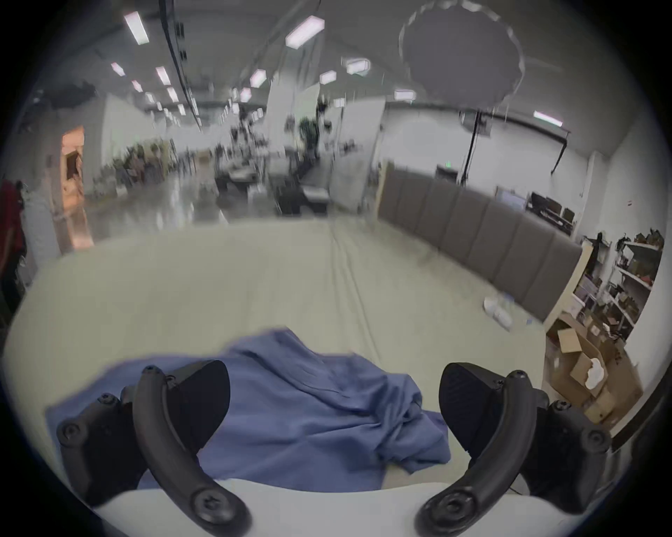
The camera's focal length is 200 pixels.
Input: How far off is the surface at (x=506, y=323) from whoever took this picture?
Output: 0.472 m
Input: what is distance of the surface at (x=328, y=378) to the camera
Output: 0.284 m
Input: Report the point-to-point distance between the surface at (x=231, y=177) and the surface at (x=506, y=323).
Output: 3.999 m
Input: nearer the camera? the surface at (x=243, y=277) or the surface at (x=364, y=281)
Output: the surface at (x=243, y=277)
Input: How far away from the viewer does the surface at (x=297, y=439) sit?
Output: 0.192 m
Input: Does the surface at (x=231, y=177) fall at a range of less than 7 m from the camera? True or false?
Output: true
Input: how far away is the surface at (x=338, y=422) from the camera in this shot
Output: 0.224 m
